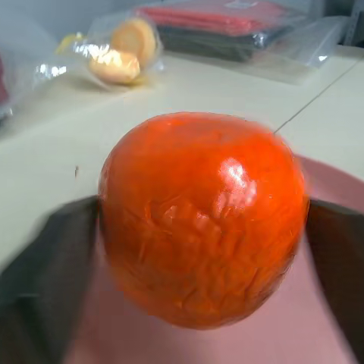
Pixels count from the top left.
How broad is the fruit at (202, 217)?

0.06 m.

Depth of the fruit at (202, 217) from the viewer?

0.07 m.

